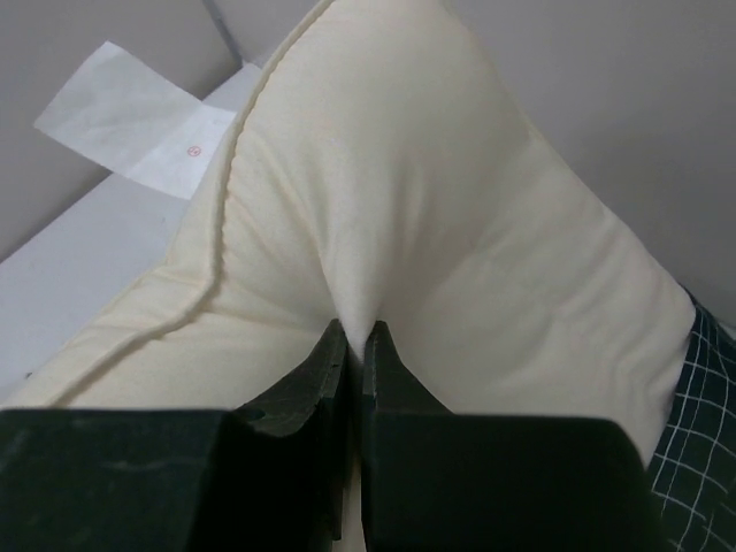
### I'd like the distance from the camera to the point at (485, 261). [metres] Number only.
0.207

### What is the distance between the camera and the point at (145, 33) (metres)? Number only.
0.651

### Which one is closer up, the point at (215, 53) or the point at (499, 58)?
point at (499, 58)

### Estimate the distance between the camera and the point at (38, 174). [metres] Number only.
0.641

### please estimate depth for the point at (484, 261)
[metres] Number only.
0.206

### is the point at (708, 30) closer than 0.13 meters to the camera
nope

